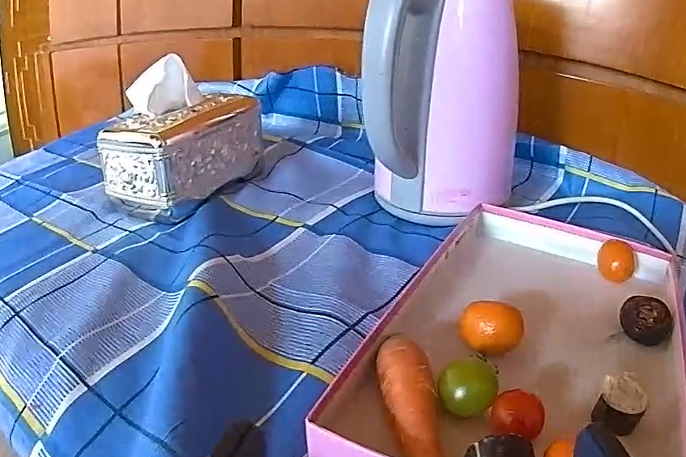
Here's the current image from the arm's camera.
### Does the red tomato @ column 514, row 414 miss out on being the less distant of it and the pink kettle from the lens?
no

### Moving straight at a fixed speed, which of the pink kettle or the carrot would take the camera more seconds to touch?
the pink kettle

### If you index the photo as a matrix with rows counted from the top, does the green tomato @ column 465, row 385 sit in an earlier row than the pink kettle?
no

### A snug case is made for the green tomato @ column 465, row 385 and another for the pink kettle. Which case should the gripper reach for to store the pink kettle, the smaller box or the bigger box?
the bigger box

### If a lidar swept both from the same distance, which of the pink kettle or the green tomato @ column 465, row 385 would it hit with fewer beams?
the green tomato

